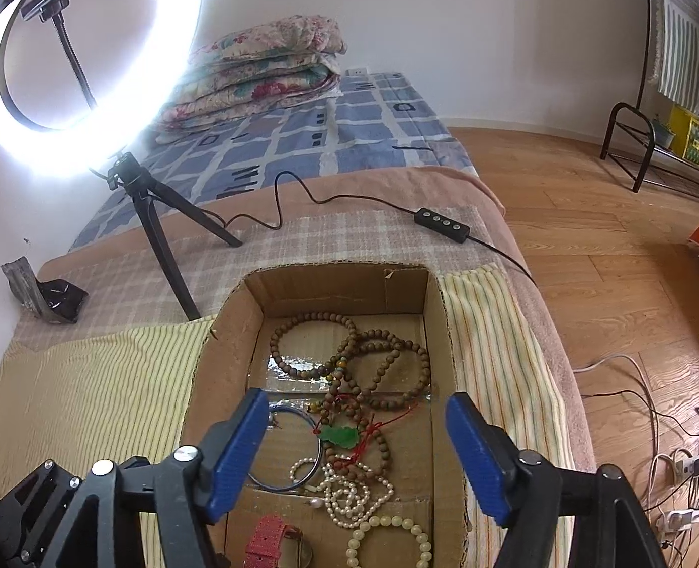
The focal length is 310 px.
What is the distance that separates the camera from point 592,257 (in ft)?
2.37

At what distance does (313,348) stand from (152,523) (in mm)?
232

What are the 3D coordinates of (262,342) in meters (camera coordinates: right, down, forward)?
(-0.080, 0.053, 0.274)

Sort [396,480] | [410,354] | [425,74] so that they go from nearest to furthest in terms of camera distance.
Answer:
[396,480]
[410,354]
[425,74]

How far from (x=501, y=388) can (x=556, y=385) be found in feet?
0.22

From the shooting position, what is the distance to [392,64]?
3.873ft

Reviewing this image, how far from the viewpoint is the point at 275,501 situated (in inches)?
7.19

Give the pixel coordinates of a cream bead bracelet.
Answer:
(388,554)

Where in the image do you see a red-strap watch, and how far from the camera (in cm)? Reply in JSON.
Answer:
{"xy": [269, 554], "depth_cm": 11.6}

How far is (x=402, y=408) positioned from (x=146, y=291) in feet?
1.22

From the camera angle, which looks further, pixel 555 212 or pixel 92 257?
pixel 555 212

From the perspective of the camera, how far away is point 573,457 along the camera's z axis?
0.18 meters

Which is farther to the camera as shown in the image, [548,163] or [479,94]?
[479,94]

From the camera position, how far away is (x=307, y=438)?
0.22m

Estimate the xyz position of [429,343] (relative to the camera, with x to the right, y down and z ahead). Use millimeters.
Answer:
(65, 48, 243)

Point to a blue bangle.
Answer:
[288,452]

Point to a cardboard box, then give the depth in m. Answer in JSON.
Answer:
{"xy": [223, 342], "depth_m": 0.233}

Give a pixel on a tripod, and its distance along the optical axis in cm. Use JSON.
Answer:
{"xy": [151, 213], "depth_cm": 27.0}

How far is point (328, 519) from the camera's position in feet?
0.56

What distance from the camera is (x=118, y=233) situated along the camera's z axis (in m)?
0.52

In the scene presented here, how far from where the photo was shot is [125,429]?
0.23 m

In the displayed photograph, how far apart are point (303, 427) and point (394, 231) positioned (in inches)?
9.64
